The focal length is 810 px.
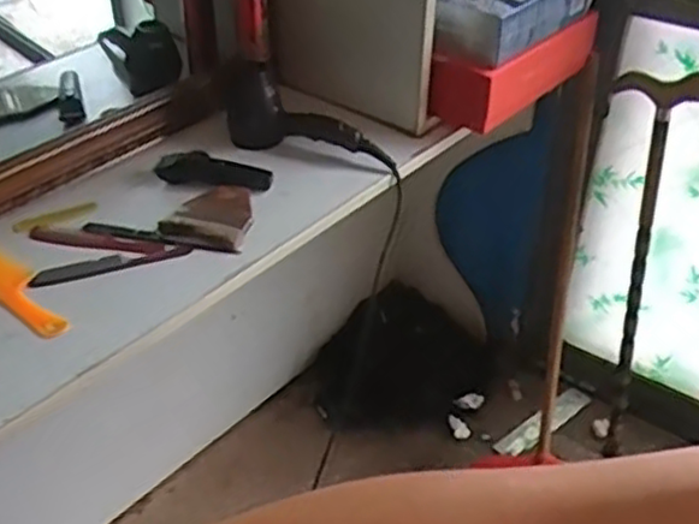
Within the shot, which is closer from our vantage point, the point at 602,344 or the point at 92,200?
the point at 92,200

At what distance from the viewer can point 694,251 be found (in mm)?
1552

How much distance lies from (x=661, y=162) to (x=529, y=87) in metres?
0.330

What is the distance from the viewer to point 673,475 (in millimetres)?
298

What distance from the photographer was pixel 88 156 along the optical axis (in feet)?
3.672

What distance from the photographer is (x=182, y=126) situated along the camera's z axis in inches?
47.37

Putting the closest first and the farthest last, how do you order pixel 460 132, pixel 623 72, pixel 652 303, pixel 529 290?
pixel 460 132 < pixel 623 72 < pixel 652 303 < pixel 529 290

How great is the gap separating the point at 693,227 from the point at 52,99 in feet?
3.801

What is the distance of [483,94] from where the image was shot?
123.0 centimetres

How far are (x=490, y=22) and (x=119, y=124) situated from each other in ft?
1.777

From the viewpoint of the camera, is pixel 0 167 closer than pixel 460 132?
Yes

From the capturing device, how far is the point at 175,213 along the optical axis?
107.4 cm

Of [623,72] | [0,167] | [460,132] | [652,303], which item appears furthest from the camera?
[652,303]

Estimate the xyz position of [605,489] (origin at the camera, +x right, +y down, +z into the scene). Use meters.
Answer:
(0.093, 0.083, 0.299)

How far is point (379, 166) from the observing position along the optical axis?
3.685 feet

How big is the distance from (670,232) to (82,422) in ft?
3.681

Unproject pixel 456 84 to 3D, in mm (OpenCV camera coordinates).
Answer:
(163, -271, 1247)

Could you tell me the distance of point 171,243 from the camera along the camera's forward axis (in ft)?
3.372

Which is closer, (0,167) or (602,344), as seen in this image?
(0,167)

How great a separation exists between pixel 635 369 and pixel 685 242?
0.308 meters

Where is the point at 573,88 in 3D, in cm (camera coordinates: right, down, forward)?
(41.3, -32.2, 152.7)

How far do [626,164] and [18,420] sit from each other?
1148 millimetres

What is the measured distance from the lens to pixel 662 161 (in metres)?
1.468
